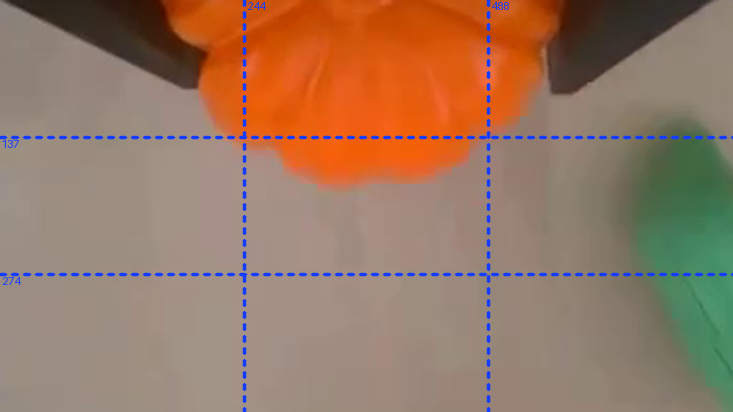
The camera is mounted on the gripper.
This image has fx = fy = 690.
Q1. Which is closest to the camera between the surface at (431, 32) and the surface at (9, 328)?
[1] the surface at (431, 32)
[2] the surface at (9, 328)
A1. 1

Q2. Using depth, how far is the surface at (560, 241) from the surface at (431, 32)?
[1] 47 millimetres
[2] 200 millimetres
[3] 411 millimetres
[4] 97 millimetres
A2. 4

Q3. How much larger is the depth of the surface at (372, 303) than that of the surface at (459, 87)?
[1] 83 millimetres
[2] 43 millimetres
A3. 1

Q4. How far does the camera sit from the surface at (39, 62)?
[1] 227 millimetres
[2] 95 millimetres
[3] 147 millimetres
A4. 3

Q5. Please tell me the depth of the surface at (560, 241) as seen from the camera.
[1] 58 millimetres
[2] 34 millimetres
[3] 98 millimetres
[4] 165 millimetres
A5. 4

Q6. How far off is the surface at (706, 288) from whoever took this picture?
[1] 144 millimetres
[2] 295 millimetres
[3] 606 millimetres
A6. 1

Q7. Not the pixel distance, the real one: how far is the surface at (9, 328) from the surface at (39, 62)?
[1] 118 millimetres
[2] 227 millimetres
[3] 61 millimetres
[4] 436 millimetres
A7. 3

